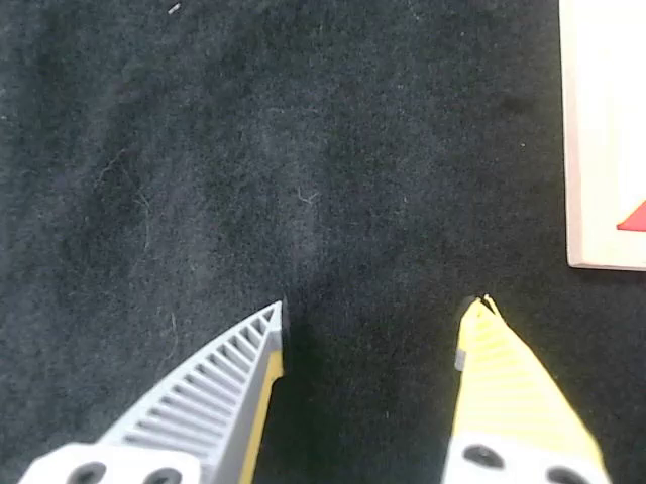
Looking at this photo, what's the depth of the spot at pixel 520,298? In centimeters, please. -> The spot at pixel 520,298 sits about 13.4 centimetres away.
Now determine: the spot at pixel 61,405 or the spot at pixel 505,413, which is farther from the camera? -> It would be the spot at pixel 61,405.
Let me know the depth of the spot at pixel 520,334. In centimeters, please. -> That's 13.3 centimetres.
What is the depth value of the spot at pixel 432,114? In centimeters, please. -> It's about 14.1 centimetres away.
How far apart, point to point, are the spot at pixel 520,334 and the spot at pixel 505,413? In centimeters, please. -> Approximately 4.7 centimetres.
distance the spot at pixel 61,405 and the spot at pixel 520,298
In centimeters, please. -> roughly 13.8 centimetres
